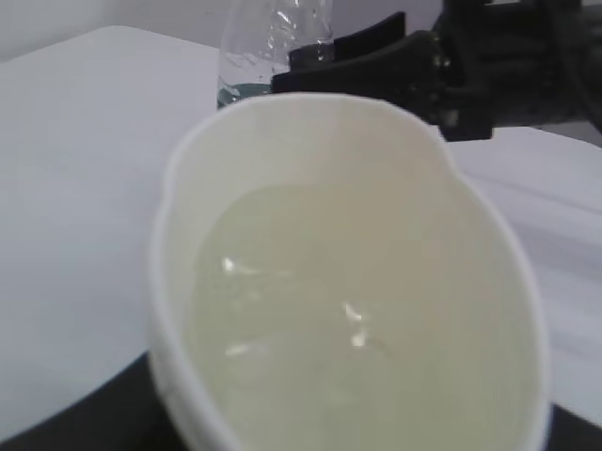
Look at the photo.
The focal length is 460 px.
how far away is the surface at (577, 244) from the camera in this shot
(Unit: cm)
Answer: The camera is 31.5 cm from the surface at (577, 244).
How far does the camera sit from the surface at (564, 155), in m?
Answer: That's 0.432 m.
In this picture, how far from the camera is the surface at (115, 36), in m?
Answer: Depth: 0.510 m.
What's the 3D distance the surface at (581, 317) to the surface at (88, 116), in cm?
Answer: approx 35.7 cm
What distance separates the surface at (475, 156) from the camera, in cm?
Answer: The depth is 40.3 cm.
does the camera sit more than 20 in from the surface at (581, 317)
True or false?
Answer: False.
